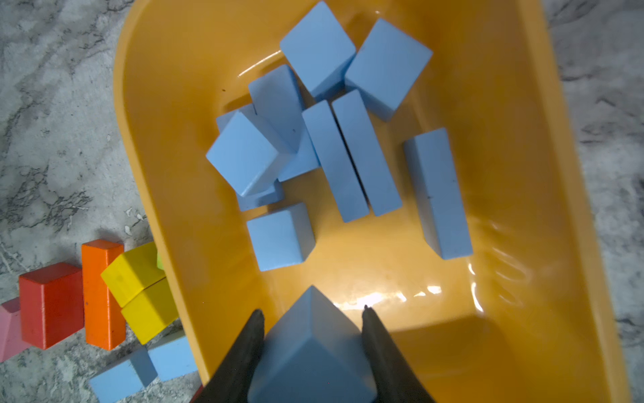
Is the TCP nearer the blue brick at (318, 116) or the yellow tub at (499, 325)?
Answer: closer: the blue brick
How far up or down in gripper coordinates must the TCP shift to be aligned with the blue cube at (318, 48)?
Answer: It's 4 inches up.
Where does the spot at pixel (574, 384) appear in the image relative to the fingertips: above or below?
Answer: The spot at pixel (574, 384) appears below the fingertips in the image.
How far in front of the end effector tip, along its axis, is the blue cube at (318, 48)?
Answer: 3 inches ahead.
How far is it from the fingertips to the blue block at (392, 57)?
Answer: About 5 inches straight-line.
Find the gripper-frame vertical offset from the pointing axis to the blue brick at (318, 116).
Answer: Go 3 inches up.
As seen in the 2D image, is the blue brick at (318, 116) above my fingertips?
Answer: Yes.
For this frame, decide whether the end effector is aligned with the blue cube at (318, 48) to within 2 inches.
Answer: No.
